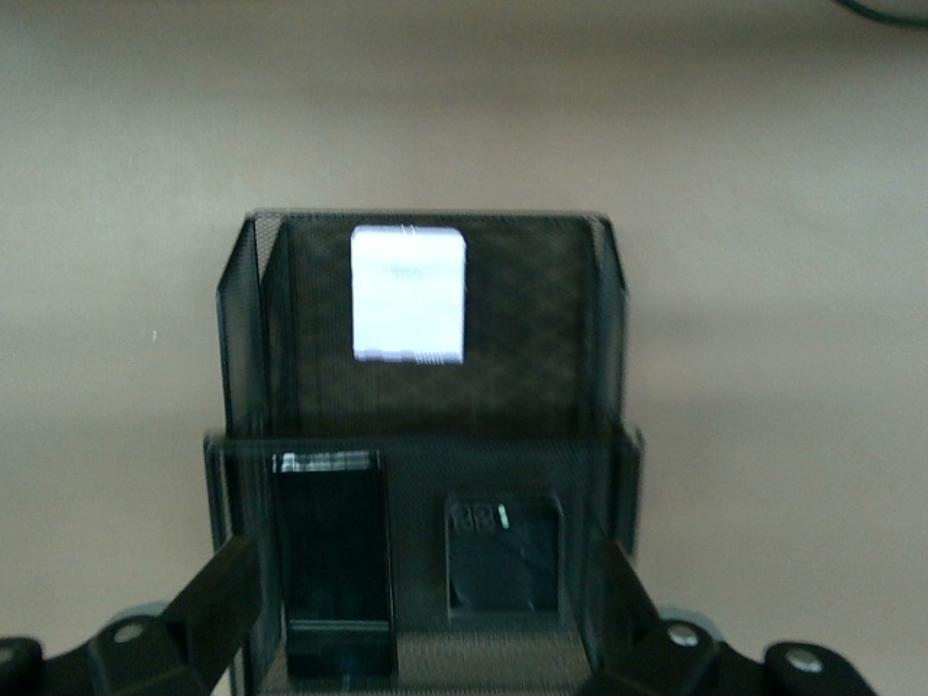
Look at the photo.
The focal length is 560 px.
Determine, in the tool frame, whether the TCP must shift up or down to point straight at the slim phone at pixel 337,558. Down.
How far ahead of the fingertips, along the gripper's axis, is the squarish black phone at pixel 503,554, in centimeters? 17.4 cm.
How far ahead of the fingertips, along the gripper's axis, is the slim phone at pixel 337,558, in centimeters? 17.3 cm.
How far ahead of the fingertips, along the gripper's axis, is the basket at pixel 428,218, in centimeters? 30.0 cm.
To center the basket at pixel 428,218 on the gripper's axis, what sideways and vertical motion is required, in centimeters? 1.8 cm left, 13.1 cm up.
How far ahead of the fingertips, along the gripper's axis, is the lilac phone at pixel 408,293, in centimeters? 22.7 cm.
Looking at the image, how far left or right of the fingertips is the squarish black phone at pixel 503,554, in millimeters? 35 mm right.
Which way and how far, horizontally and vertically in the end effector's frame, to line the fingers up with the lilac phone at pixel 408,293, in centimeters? 2.7 cm left, 7.2 cm up.
